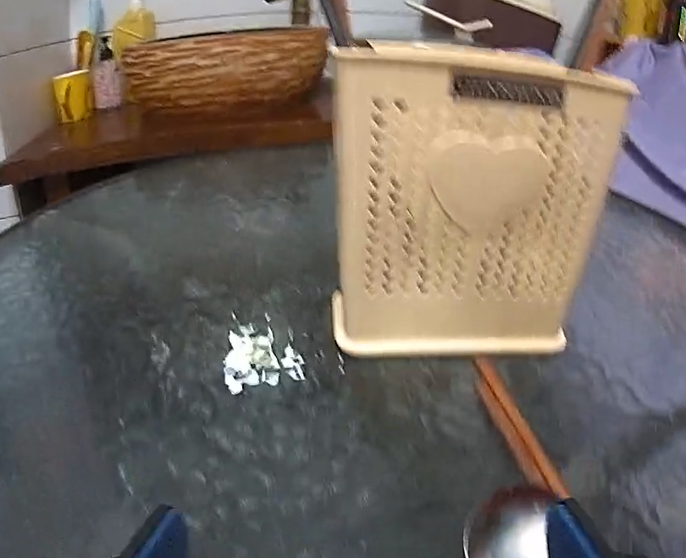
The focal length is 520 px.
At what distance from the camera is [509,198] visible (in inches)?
9.15

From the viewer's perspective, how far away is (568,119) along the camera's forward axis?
0.697 ft

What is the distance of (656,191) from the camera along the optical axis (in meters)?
0.718

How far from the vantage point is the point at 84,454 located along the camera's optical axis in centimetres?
21.4

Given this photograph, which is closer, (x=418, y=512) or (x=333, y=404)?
(x=418, y=512)

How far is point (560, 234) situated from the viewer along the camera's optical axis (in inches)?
9.67

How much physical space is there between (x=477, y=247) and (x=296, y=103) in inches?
28.49

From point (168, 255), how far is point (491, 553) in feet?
1.057

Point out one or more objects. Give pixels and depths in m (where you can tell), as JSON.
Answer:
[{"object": "metal spoon", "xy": [509, 549], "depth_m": 0.150}, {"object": "wooden counter", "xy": [167, 141], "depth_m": 0.767}, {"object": "round glass table", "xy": [47, 388]}, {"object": "beige perforated utensil holder", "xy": [471, 209], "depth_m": 0.236}]

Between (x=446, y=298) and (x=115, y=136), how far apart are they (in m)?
0.712

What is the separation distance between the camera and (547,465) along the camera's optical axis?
200 mm

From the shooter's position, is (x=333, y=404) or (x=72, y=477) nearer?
(x=72, y=477)

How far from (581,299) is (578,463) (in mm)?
157

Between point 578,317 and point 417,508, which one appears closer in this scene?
point 417,508

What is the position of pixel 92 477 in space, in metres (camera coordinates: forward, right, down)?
(0.203, -0.115, 0.085)

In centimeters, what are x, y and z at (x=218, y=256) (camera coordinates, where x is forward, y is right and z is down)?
(38.5, -9.4, -1.8)

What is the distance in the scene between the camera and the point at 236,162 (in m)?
0.605

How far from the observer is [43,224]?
463 millimetres
